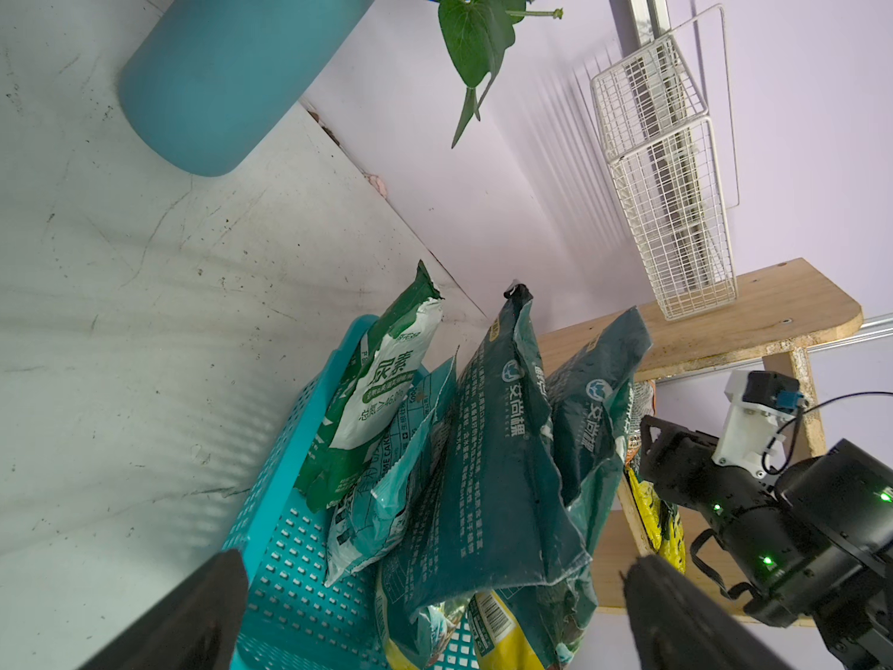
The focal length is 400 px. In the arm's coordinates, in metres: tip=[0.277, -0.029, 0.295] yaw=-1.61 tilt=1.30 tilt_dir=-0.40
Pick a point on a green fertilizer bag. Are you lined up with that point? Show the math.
Green fertilizer bag: pixel (382, 366)
Where the gripper would land if lowered straight down: (68, 636)
Gap right in the picture ≈ 0.070 m
Gap up in the picture ≈ 0.144 m
Picture right, in the arm's axes = (cos(yaw), sin(yaw)) = (cos(-1.61), sin(-1.61)) = (-0.039, -0.999)
Picture up, in the arm's axes = (-sin(yaw), cos(yaw)) = (0.999, -0.039)
Move = gap right × picture right + gap up × picture up = 0.070 × (-0.039, -0.999) + 0.144 × (0.999, -0.039) = (0.141, -0.076) m
Target = tip + move = (0.277, -0.029) + (0.141, -0.076) = (0.418, -0.105) m
Distance to move = √(0.141² + (-0.076)²) = 0.160 m
Lined up (within 0.02 m)? 0.160 ≥ 0.02, so no
